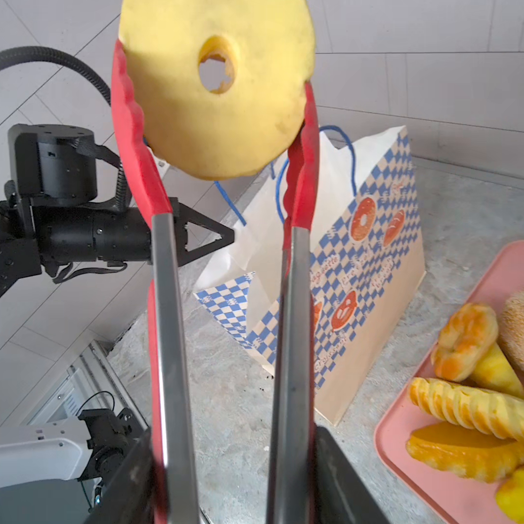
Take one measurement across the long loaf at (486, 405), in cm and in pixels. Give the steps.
Real size ≈ 4.3 cm
Opposite edges: (479, 430), (491, 391)
Size in pixels = √((491 - 479)² + (430 - 391)²) = 41 px
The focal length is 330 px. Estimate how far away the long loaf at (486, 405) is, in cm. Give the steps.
Depth = focal length × real size / size in pixels = 330 × 4.3 / 41 = 34.6 cm
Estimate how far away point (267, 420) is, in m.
0.532
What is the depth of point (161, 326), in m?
0.095
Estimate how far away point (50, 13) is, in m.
0.534
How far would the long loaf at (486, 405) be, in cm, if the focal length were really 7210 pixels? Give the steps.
Depth = focal length × real size / size in pixels = 7210 × 4.3 / 41 = 756.2 cm
